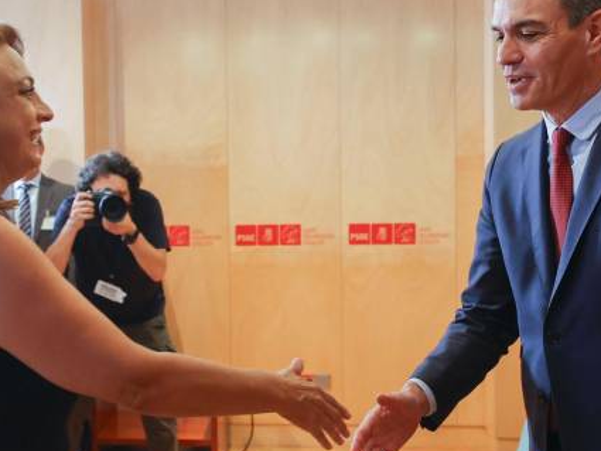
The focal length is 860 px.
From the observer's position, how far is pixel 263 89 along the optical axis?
190 inches

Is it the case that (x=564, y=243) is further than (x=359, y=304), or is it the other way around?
(x=359, y=304)

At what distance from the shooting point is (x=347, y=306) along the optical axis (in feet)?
15.9

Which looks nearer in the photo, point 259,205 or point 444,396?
point 444,396

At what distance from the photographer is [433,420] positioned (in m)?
1.77

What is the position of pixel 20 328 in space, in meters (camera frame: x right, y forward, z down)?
(-0.37, 1.16, 0.14)

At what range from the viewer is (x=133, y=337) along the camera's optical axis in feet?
13.1

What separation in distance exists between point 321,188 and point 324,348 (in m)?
0.90

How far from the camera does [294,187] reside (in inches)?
190

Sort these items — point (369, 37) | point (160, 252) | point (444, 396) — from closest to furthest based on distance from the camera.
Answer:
point (444, 396) → point (160, 252) → point (369, 37)

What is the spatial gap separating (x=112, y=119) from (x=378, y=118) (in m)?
1.50

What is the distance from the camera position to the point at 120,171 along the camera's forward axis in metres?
3.96

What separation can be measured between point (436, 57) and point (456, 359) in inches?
126

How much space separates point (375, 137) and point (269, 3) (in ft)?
3.14

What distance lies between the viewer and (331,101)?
4.79 meters

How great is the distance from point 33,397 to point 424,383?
33.0 inches

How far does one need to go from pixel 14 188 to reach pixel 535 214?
3.31 meters

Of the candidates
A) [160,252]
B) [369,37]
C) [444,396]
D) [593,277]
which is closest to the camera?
[593,277]

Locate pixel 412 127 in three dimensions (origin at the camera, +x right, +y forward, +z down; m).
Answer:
(0.62, 4.77, -0.54)

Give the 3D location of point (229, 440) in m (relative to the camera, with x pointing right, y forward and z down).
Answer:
(-0.40, 4.94, 1.22)

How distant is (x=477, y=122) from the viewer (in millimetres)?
4751

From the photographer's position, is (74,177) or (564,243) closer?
(564,243)

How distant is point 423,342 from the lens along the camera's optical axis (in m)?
4.82
